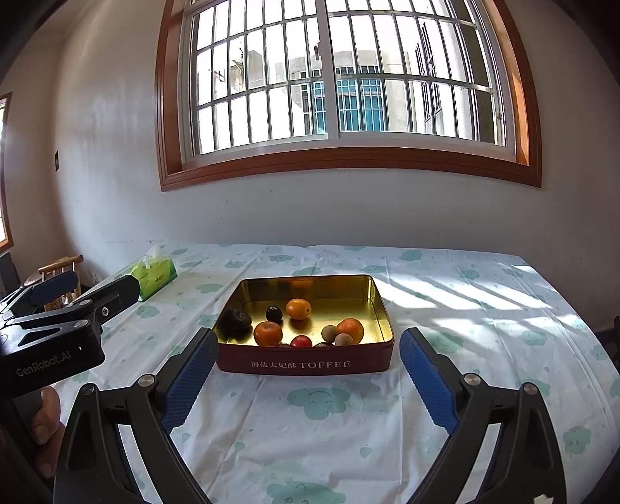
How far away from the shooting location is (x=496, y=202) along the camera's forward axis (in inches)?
23.11

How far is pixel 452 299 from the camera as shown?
15.36 inches

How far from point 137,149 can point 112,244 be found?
28.28 inches

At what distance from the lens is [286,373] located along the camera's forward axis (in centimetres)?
27.6

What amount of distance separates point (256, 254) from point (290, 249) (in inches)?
3.78

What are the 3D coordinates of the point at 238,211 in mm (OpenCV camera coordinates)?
(-264, -199, 853)

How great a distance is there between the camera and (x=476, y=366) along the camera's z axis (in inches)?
9.49

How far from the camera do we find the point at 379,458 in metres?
0.163

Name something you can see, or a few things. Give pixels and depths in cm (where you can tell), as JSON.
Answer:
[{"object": "red tomato", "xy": [301, 341]}, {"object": "dark plum", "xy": [274, 313], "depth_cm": 37.7}, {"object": "wrinkled dark fruit", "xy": [237, 320], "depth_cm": 35.0}, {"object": "red toffee tin", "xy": [306, 365], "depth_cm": 26.8}]

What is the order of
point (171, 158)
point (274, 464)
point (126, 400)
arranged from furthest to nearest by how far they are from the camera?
point (171, 158), point (274, 464), point (126, 400)

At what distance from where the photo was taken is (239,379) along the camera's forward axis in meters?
0.271

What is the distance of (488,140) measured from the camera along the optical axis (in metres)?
0.675

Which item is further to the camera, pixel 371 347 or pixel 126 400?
pixel 371 347

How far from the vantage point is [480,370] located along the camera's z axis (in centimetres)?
23.3

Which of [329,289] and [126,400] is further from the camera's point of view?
[329,289]

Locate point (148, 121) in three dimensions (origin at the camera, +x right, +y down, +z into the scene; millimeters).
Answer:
(-760, -679, 790)

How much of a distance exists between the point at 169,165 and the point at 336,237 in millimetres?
795

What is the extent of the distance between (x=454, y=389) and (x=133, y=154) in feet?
4.564
